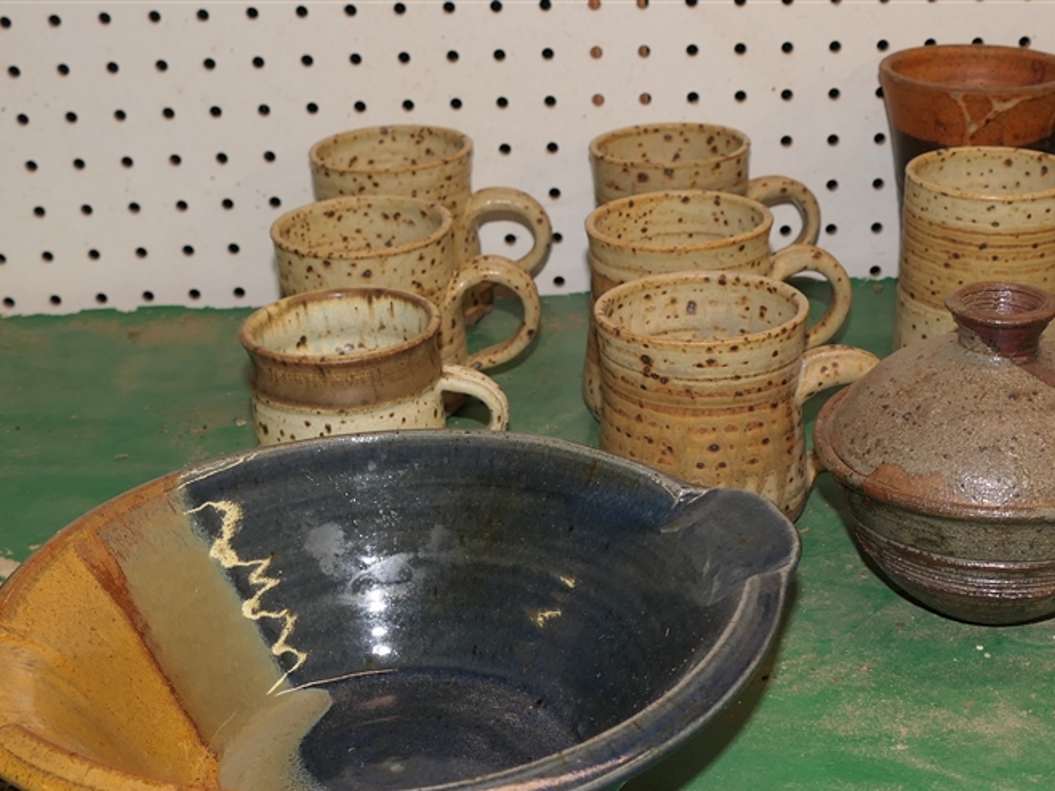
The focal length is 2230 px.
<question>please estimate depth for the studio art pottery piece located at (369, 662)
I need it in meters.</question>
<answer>Around 0.857 m.</answer>
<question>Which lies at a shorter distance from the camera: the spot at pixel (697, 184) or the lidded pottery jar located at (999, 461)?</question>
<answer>That would be the lidded pottery jar located at (999, 461).</answer>
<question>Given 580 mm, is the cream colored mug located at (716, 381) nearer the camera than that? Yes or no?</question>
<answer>no</answer>
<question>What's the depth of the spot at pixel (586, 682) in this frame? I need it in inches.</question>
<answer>It's 32.2 in away.</answer>
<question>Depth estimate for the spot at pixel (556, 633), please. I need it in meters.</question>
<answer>Roughly 0.835 m.</answer>
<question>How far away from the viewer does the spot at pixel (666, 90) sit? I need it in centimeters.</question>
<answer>Somewhere near 121.4 cm.</answer>
